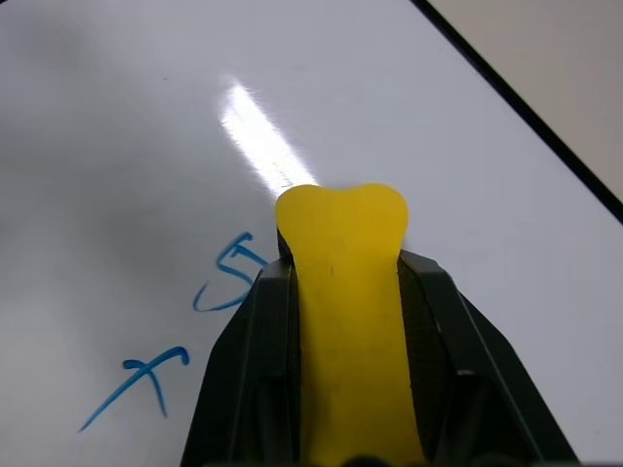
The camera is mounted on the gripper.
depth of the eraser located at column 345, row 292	9 centimeters
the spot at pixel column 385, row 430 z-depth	8 centimeters
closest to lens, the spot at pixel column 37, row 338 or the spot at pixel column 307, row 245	The spot at pixel column 307, row 245
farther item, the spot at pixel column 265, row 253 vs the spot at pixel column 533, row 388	The spot at pixel column 265, row 253
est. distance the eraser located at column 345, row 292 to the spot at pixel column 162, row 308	6 centimeters
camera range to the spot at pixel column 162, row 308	12 centimeters
